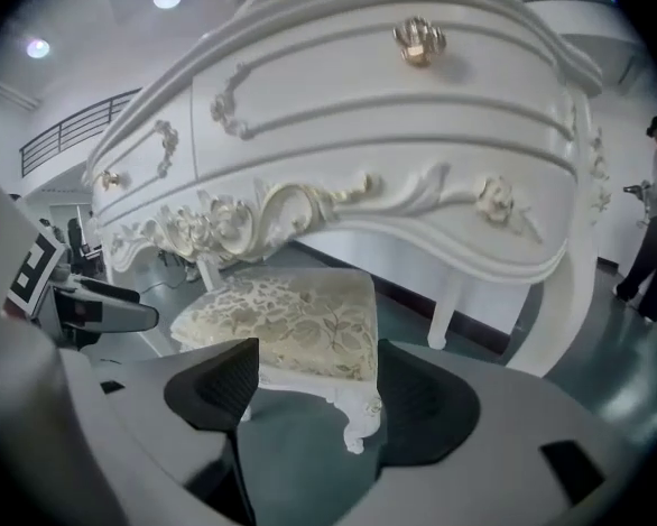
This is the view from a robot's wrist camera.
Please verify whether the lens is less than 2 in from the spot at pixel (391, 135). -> no
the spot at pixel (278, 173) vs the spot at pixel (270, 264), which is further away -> the spot at pixel (270, 264)
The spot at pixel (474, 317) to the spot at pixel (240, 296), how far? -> 33.8 in
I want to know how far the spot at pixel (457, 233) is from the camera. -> 3.9 in
